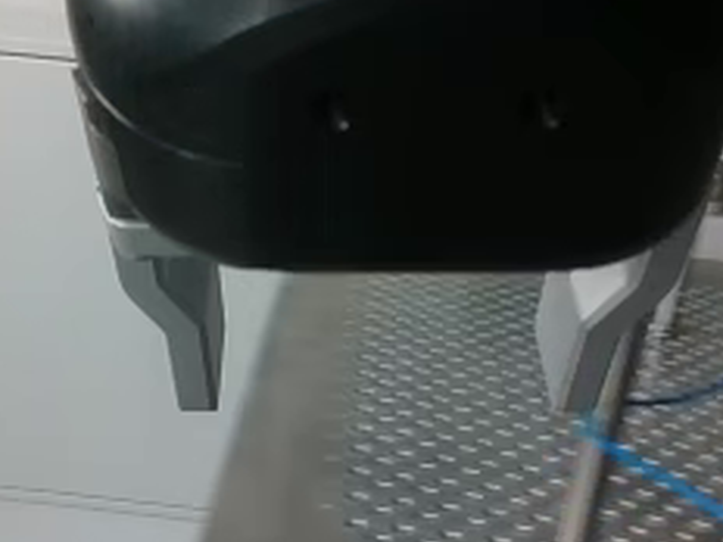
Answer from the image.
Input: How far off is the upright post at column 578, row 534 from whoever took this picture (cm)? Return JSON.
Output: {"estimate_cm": 30.2}
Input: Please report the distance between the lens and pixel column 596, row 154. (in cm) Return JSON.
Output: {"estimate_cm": 8.6}
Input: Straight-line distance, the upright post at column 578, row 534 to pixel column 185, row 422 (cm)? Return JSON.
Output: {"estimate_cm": 113.9}
